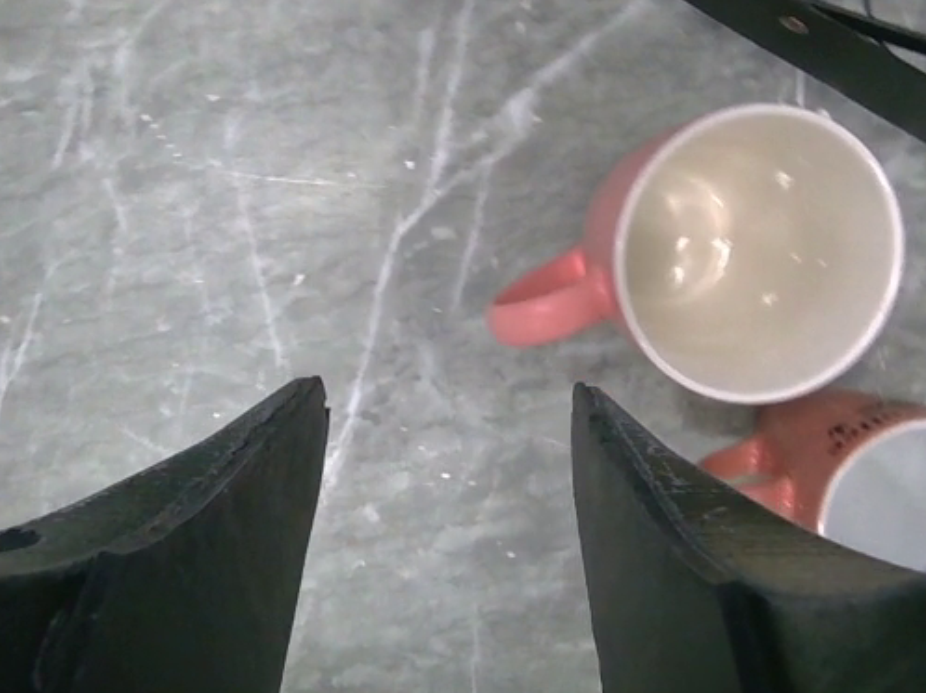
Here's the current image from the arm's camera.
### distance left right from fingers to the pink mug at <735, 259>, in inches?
4 in right to line up with the pink mug at <735, 259>.

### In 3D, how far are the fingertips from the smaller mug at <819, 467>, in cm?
Around 16 cm, I'd say.

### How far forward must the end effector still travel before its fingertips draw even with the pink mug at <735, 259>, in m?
0.13 m.

